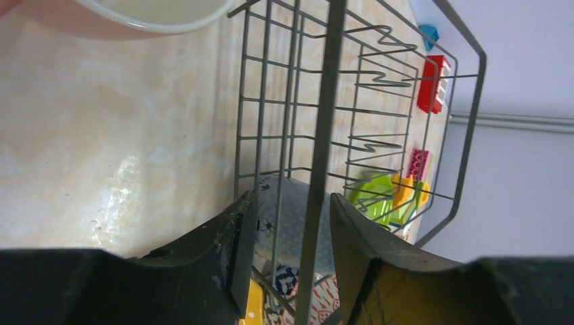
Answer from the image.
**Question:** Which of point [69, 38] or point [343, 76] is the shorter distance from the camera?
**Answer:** Point [69, 38]

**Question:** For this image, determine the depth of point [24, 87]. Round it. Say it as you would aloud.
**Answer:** Six inches

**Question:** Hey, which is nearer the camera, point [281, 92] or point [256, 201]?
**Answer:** Point [256, 201]

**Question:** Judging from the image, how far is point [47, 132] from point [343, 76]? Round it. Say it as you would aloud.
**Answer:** Twelve inches

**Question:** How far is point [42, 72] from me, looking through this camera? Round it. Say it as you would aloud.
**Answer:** Six inches

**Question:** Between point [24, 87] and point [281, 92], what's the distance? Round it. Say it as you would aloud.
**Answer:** Seven inches

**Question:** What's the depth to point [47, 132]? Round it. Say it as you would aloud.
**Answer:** Six inches

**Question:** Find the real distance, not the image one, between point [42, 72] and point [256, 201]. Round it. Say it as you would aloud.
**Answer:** Five inches

